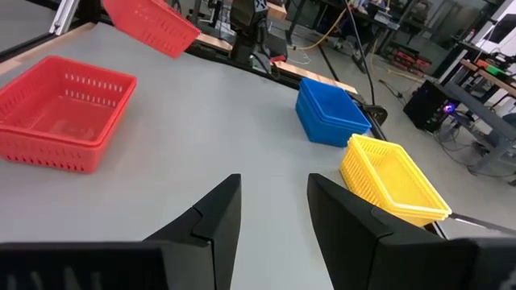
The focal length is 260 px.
> What would it take, sideways and vertically, for the arm to point at the yellow basket seen at (401, 188)? I need it in cm.
24.0 cm to the right, 17.5 cm down
> What is the lateral distance, with direction, from the gripper tips to the red basket seen at (63, 101)? I need it in cm.
27.9 cm to the left
> If we only count the gripper's forward direction, how far is the red basket seen at (63, 101) from the fingertips? I need it in cm.
26.3 cm
> Depth estimate for the yellow basket seen at (401, 188), please. I need it in cm.
45.2 cm
